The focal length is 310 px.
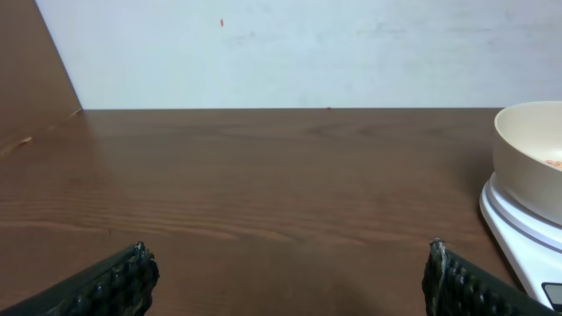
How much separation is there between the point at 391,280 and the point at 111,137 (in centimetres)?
52.3

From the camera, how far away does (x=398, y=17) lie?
0.508 meters

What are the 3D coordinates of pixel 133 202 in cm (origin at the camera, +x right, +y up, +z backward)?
(-18.7, -5.6, -40.0)

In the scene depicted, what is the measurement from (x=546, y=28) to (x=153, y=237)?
0.660m

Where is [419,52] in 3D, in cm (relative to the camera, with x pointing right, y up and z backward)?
(24.4, 18.5, -53.1)

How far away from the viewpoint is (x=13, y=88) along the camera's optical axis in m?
0.559

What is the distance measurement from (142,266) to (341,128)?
0.466 metres

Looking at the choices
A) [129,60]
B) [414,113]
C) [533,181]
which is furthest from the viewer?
[129,60]

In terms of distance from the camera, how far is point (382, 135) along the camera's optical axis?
498mm

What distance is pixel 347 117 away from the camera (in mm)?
569

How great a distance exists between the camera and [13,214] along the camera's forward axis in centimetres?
39.6

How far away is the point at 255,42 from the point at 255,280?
42.9 cm

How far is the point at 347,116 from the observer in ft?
1.879

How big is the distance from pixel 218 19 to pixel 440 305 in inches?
22.49

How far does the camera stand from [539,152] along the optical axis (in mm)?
334

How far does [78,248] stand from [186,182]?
0.142 meters

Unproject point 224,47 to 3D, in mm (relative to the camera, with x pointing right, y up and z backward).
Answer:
(-105, 207, -578)

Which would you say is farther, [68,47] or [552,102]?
[68,47]

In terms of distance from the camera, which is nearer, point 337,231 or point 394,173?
point 337,231

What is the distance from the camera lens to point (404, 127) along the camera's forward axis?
20.41 inches

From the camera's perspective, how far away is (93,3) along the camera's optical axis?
0.575 meters

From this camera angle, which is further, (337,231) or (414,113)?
(414,113)

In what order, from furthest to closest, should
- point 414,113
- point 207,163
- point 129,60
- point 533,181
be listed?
point 129,60
point 414,113
point 207,163
point 533,181
